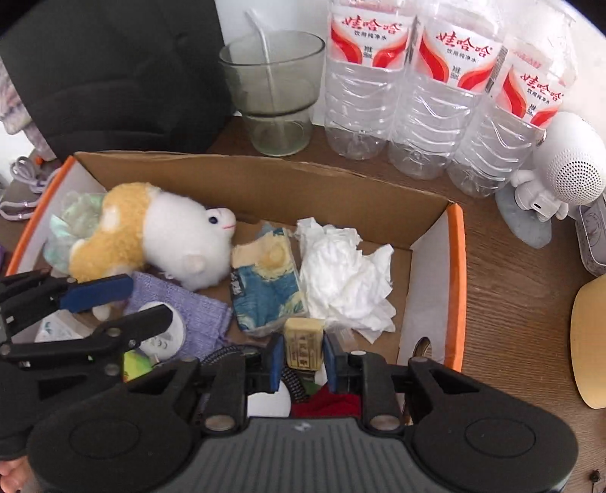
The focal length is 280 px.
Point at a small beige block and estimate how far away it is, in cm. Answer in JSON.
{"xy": [304, 343], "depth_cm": 13.4}
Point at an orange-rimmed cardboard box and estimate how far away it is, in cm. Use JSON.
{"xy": [456, 288], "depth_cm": 13.1}
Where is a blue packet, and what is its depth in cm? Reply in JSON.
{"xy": [268, 291], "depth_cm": 17.9}
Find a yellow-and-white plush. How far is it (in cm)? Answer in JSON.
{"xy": [182, 242], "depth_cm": 17.1}
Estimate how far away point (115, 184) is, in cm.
22.3
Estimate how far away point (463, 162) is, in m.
0.210
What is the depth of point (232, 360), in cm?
8.7
